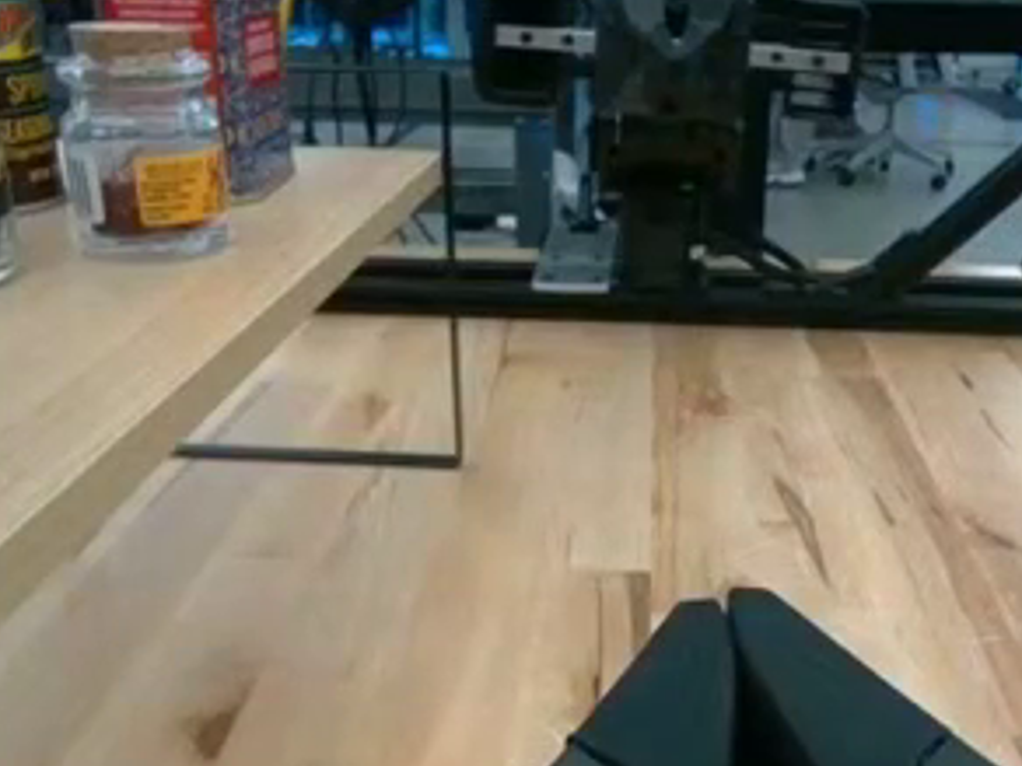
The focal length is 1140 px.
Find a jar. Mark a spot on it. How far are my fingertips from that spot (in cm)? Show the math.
Where the fingertips would meet: pixel (737, 646), depth ≈ 11.0 cm
Jar: pixel (145, 152), depth ≈ 30.4 cm
Ahead = object depth - fingertip depth = 30.4 - 11.0 = 19.4 cm
Right of the fingertips ≈ -14.1 cm
Down from the fingertips ≈ -9.9 cm
Total distance = √(ahead² + right² + down²) = √(19.4² + (-14.1)² + (-9.9)²) = 25.9 cm
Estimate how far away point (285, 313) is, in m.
0.304
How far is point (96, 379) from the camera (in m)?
0.235
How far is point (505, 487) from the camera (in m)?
0.556
